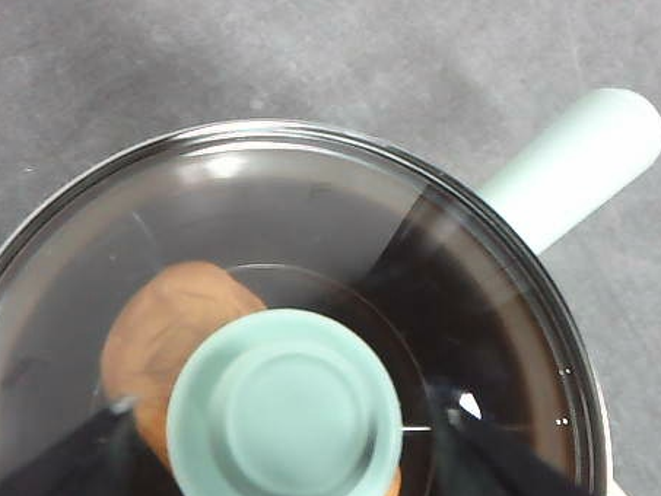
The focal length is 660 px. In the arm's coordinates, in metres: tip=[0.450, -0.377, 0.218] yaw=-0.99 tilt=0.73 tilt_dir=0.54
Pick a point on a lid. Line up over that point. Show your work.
Lid: pixel (266, 372)
Spot straight below the gripper: (289, 416)
Error right in the image ≈ -0.005 m
Error up in the image ≈ 0.007 m
Image right, in the arm's axes = (cos(yaw), sin(yaw)) = (cos(-0.99), sin(-0.99)) = (0.549, -0.836)
Image up, in the arm's axes = (-sin(yaw), cos(yaw)) = (0.836, 0.549)
Move = error right × image right + error up × image up = -0.005 × (0.549, -0.836) + 0.007 × (0.836, 0.549) = (0.003, 0.008) m
Target = tip + move = (0.450, -0.377) + (0.003, 0.008) = (0.453, -0.369) m
Length of the move = √(0.003² + 0.008²) = 0.009 m
Already lined up (within 0.02 m)? 0.009 < 0.02, so yes
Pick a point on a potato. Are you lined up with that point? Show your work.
Potato: pixel (171, 346)
Spot straight below the gripper: (289, 416)
Error right in the image ≈ -0.028 m
Error up in the image ≈ 0.022 m
Image right, in the arm's axes = (cos(yaw), sin(yaw)) = (cos(-0.99), sin(-0.99)) = (0.549, -0.836)
Image up, in the arm's axes = (-sin(yaw), cos(yaw)) = (0.836, 0.549)
Move = error right × image right + error up × image up = -0.028 × (0.549, -0.836) + 0.022 × (0.836, 0.549) = (0.003, 0.035) m
Target = tip + move = (0.450, -0.377) + (0.003, 0.035) = (0.453, -0.342) m
Length of the move = √(0.003² + 0.035²) = 0.035 m
Lined up (within 0.02 m)? 0.035 ≥ 0.02, so no
